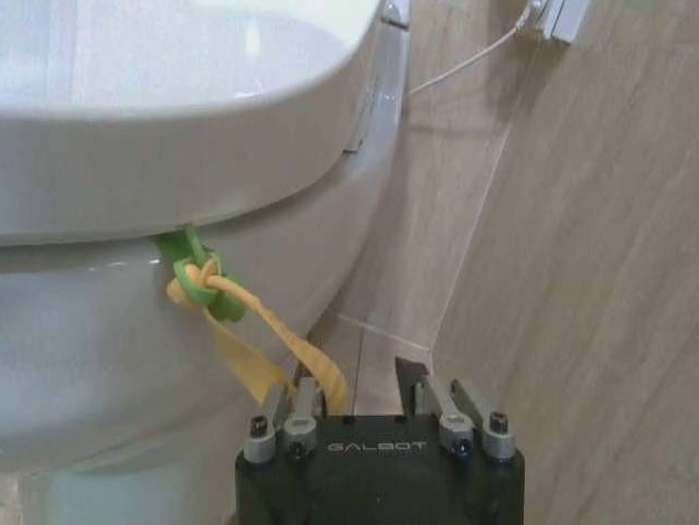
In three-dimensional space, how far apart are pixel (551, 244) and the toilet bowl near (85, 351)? Just about 519mm.
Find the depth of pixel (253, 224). Around 222mm.
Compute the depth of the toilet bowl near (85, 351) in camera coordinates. Approximately 175mm.
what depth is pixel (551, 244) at About 490mm.
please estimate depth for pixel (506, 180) Around 686mm.
